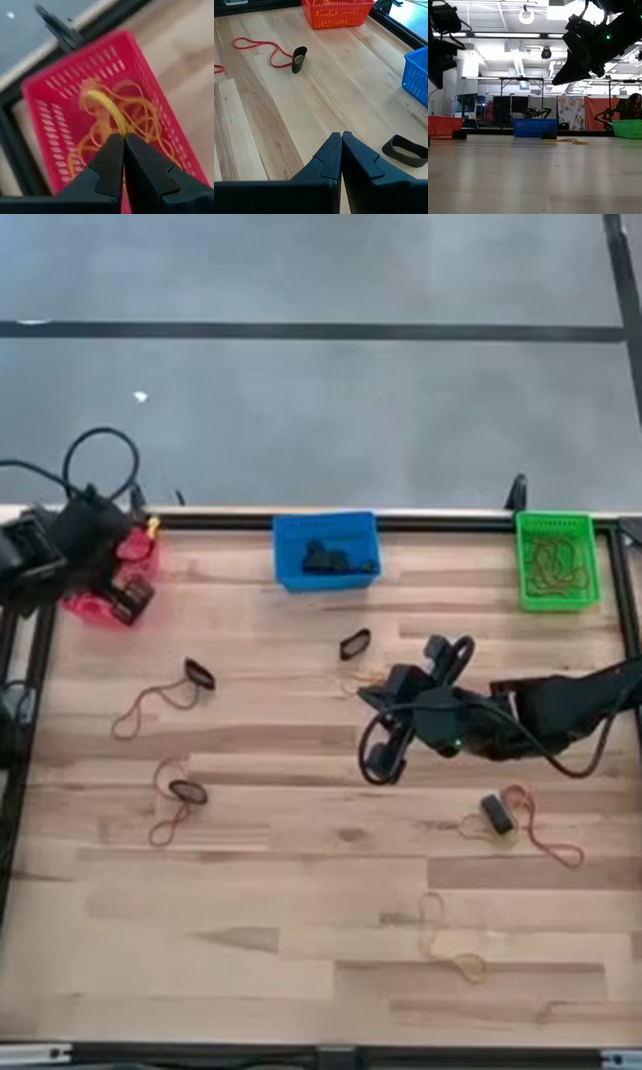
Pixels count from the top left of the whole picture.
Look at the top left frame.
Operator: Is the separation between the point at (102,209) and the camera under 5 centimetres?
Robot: yep
